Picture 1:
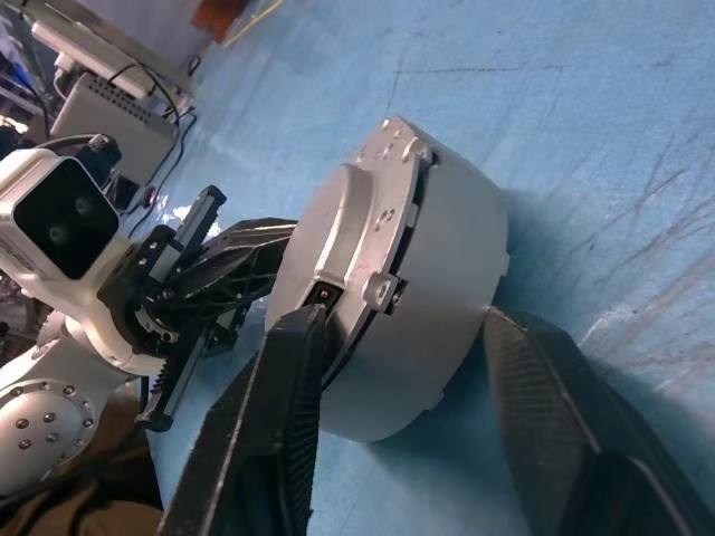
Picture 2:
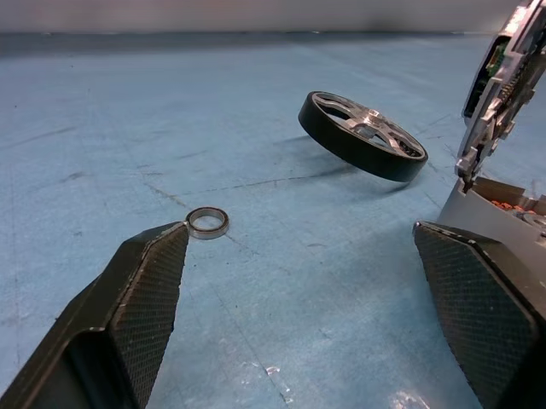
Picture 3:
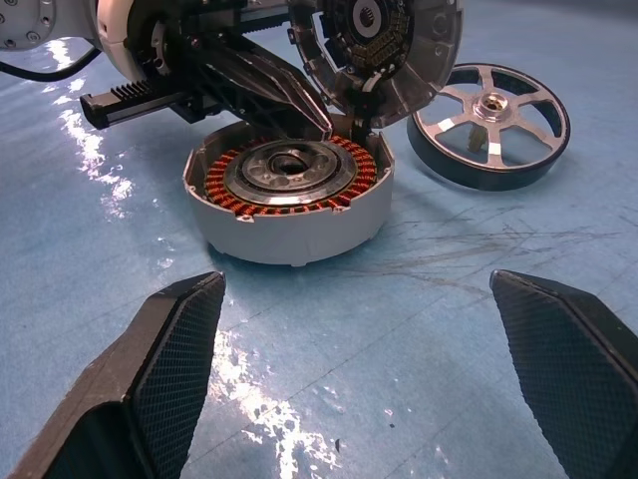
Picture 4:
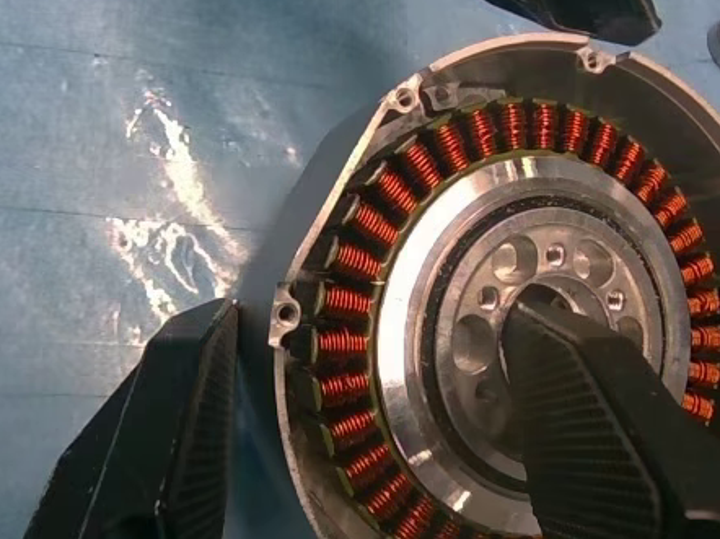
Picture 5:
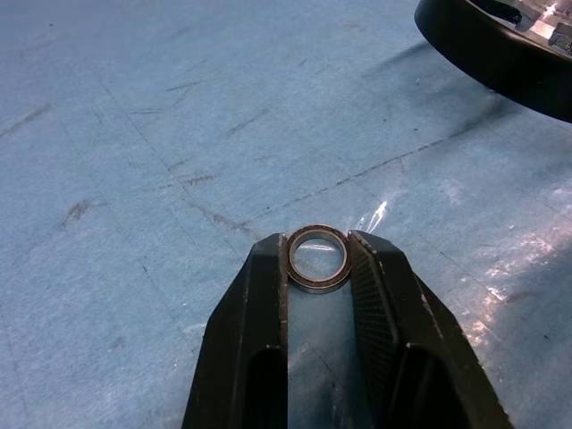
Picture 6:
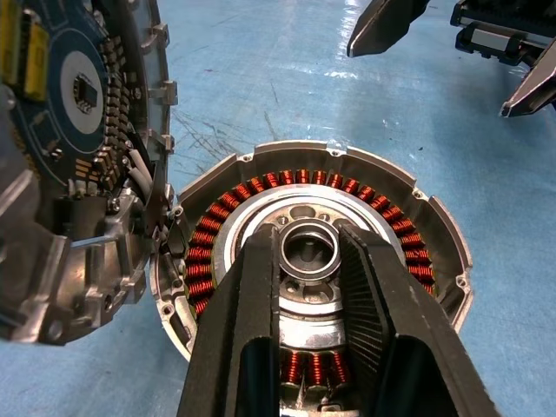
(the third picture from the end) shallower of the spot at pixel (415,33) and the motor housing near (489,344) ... motor housing near (489,344)
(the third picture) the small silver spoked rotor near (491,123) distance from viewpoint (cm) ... 20.8
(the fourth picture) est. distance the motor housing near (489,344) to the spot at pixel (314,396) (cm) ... 3.0
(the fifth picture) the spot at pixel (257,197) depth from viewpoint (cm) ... 11.7
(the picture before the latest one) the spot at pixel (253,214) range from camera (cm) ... 11.3
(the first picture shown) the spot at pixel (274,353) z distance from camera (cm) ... 7.4
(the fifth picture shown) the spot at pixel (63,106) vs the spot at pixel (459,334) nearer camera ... spot at pixel (459,334)
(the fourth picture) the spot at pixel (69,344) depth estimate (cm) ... 10.6
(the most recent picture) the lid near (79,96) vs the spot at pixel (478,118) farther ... spot at pixel (478,118)
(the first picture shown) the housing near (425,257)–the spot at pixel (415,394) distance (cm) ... 3.1
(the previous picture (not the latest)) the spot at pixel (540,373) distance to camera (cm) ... 8.2
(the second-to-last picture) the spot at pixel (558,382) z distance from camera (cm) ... 8.1
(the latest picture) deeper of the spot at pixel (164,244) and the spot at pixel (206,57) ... spot at pixel (206,57)
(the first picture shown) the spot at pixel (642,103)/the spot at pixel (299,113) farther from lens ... spot at pixel (299,113)
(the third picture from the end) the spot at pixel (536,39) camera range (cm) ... 10.9
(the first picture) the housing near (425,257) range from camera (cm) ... 9.2
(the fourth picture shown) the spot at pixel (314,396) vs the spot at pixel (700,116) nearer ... spot at pixel (314,396)
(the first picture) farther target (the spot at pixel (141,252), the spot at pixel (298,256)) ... spot at pixel (141,252)
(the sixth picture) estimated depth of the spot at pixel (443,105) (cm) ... 21.9
